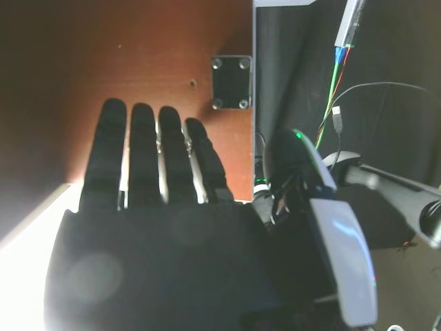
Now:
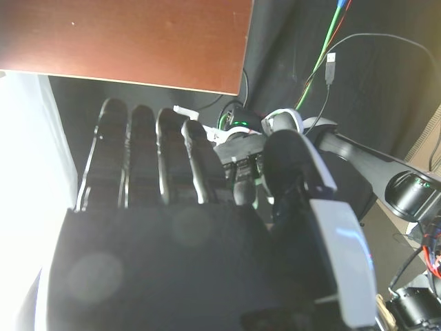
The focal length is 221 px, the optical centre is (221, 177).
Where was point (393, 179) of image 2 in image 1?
[425, 209]
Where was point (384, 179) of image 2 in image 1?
[416, 209]
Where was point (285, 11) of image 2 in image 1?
[291, 60]
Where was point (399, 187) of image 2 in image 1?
[433, 217]
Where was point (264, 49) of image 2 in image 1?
[278, 95]
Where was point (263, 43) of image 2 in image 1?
[276, 90]
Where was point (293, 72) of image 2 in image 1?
[309, 110]
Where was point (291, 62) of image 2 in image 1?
[305, 101]
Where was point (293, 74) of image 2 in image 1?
[310, 111]
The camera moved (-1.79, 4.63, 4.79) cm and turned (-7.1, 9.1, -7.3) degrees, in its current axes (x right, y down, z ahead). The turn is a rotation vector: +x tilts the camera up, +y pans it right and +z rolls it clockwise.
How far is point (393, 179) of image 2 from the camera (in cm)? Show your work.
Match in image 1: (425, 209)
Lens distortion: too large to triangulate
Depth ≈ 39.4 cm
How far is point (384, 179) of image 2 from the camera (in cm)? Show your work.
Match in image 1: (416, 209)
Lens distortion: too large to triangulate
Depth ≈ 40.9 cm
